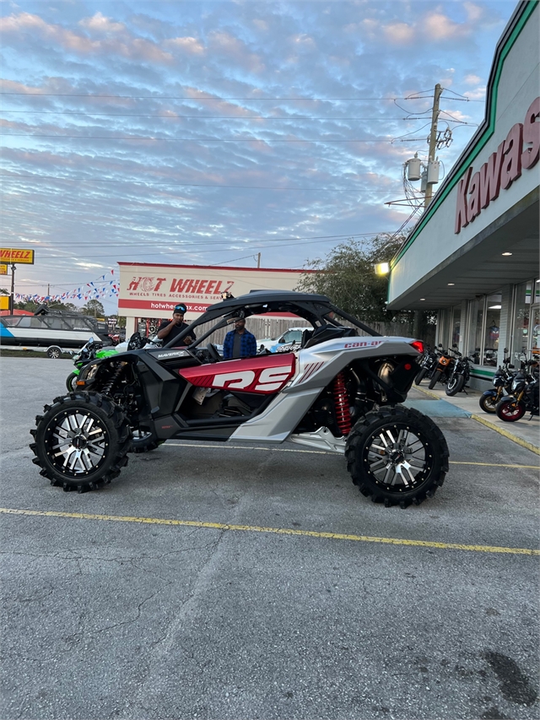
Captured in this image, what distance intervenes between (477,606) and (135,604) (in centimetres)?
194

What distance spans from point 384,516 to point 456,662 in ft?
5.75

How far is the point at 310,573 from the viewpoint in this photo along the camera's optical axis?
301 cm

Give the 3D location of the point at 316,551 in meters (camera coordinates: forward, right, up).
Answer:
(3.32, 0.33, -1.34)

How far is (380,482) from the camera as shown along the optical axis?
419 cm

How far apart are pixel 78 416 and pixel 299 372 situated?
2.08 meters

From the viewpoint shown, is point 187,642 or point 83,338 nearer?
point 187,642

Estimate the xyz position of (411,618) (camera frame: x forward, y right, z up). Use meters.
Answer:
(2.58, 0.77, -1.41)

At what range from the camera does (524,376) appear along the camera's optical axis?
8.95m

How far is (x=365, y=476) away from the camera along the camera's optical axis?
4.19 m

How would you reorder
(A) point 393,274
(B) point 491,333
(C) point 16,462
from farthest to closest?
(A) point 393,274
(B) point 491,333
(C) point 16,462

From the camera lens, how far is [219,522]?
3.78 metres

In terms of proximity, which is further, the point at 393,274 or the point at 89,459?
the point at 393,274

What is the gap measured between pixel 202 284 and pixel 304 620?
95.7 feet

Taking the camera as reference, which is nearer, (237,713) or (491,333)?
(237,713)

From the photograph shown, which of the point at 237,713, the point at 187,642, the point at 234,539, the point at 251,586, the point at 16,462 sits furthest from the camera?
the point at 16,462

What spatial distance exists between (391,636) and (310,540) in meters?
1.13

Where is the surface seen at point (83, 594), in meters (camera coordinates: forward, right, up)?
(2.72, -1.07, -1.35)

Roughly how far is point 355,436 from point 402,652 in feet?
6.67

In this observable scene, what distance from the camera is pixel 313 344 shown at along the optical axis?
4.66 meters

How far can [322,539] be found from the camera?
11.5 ft

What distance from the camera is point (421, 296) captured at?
15.2 metres

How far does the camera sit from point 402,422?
4148mm
